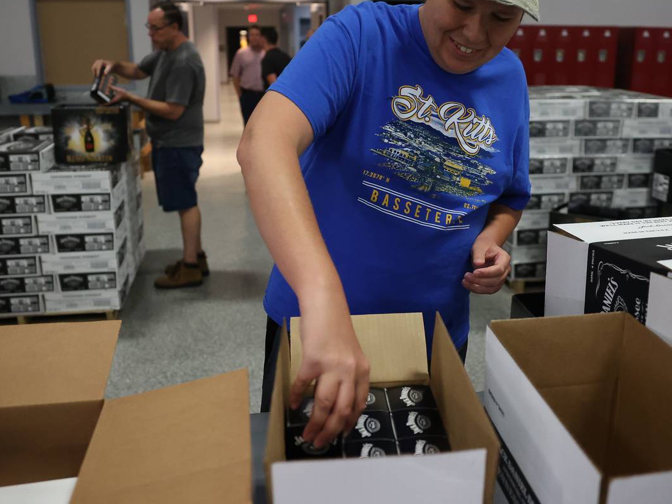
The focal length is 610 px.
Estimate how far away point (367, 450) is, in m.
0.852
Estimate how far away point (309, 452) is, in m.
0.835
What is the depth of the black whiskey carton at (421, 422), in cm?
90.7
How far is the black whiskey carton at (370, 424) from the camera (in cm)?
89.2
